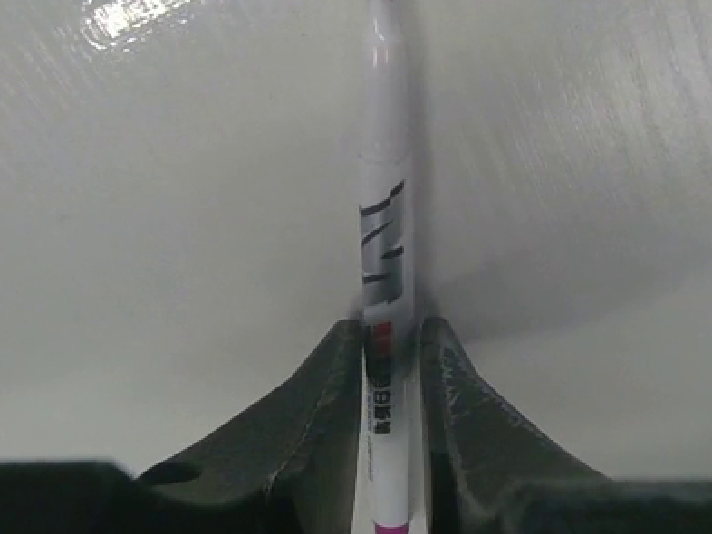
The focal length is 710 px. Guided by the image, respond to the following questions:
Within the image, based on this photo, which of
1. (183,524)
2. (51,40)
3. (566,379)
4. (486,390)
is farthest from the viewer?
(566,379)

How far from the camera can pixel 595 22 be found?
0.364 ft

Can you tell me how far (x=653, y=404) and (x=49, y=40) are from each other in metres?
0.141

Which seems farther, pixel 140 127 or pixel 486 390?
pixel 140 127

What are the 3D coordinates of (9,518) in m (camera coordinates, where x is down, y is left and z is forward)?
(0.012, 0.016, 0.036)

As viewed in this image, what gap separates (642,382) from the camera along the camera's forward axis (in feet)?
0.489

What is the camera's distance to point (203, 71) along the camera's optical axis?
0.127 meters

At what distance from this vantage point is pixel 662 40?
0.111m

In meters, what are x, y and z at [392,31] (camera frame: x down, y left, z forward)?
(-0.040, -0.006, 0.117)

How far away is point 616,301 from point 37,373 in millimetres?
131

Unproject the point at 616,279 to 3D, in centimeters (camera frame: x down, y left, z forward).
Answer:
(0.3, -5.2, 13.6)

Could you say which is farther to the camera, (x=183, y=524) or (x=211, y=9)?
(x=211, y=9)

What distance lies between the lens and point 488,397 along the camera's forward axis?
3.91 inches

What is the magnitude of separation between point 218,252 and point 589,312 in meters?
0.077

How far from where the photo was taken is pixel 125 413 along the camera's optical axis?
17.5 cm

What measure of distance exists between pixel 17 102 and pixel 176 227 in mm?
37

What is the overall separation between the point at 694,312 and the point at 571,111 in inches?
2.02

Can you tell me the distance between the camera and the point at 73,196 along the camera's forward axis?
0.145 m

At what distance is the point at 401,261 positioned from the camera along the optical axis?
0.134 metres

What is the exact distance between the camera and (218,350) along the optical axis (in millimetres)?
161

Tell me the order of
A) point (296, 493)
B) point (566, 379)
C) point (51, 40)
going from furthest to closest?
point (566, 379) → point (51, 40) → point (296, 493)

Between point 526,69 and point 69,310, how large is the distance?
4.31 inches

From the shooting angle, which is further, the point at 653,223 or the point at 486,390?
the point at 653,223
